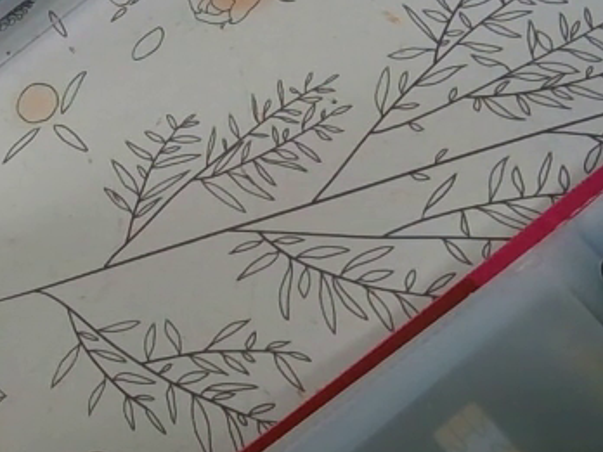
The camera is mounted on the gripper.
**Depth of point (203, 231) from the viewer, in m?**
Looks like 0.124 metres.

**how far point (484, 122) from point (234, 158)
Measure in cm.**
About 4.5 centimetres.

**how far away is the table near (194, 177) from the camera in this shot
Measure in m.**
It's roughly 0.128 metres from the lens.

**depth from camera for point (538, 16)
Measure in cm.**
13.0 centimetres or so.

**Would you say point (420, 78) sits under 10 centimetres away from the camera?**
no

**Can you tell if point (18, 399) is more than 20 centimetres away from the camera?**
no

